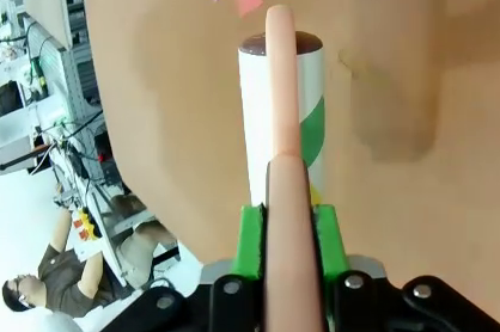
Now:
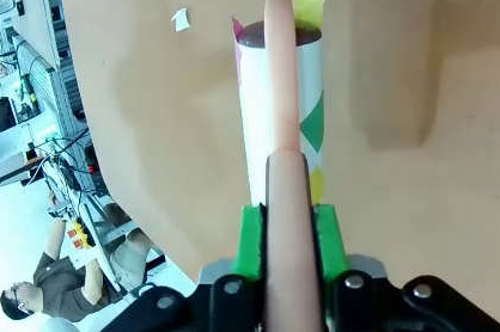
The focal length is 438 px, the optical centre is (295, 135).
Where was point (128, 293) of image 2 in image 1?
[136, 288]
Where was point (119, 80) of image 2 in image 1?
[143, 43]
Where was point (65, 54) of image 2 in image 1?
[78, 37]
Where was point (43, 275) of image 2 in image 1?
[48, 268]
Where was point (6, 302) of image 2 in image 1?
[8, 293]
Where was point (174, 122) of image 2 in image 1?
[212, 87]
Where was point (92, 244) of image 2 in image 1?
[99, 235]
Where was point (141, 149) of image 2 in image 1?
[165, 125]
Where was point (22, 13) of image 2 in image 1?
out of view
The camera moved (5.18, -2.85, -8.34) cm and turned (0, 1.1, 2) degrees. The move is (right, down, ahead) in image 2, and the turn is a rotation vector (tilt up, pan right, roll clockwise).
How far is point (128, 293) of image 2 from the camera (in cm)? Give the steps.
Match in image 1: (136, 288)
Lens distortion: too large to triangulate
Depth ≈ 228.6 cm
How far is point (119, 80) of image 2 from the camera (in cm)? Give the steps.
Match in image 1: (143, 43)
Lens distortion: too large to triangulate
Depth ≈ 59.9 cm
